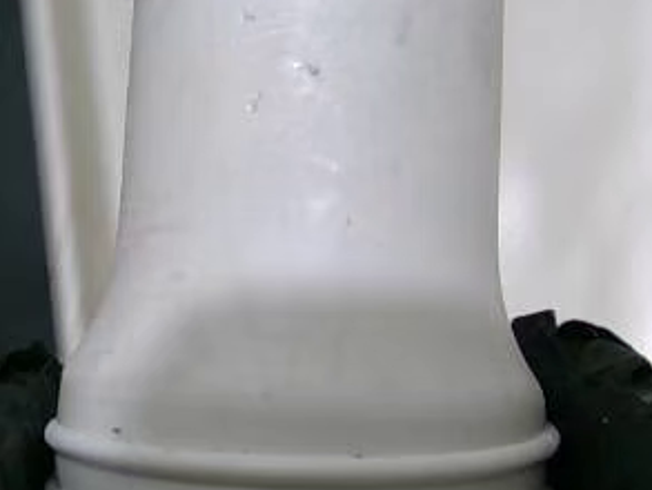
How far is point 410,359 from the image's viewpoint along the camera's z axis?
75mm

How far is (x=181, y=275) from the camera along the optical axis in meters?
0.078

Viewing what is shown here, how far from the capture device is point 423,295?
7.8cm

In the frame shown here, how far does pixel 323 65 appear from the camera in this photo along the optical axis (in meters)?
0.081

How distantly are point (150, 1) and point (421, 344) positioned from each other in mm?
43

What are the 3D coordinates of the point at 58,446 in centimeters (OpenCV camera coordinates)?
(-2.3, 1.8, 7.6)

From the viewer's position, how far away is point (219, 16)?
0.082m

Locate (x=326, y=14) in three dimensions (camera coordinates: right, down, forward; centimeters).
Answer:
(0.0, -2.0, 8.2)

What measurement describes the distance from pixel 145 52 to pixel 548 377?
0.051 m

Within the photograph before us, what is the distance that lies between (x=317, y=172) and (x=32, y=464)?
0.120 ft

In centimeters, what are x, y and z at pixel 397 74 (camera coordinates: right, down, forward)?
(0.6, -1.5, 8.3)

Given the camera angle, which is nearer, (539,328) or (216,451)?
(216,451)

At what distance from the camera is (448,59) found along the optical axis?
86 millimetres

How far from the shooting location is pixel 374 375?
0.073 meters

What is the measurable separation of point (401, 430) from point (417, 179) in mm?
23

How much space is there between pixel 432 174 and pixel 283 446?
28mm

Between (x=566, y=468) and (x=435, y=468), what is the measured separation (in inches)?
0.77

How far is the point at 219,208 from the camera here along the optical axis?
0.079m

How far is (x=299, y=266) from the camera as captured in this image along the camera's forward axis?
0.076m
